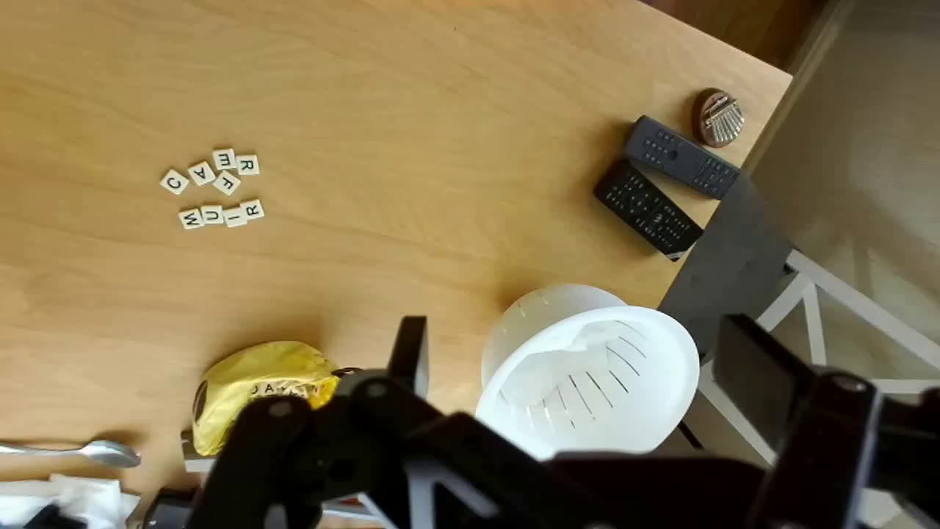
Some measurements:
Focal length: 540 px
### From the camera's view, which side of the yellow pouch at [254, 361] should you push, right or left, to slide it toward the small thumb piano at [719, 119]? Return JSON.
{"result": "left"}

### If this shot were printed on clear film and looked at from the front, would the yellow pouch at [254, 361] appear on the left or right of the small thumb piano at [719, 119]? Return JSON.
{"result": "left"}

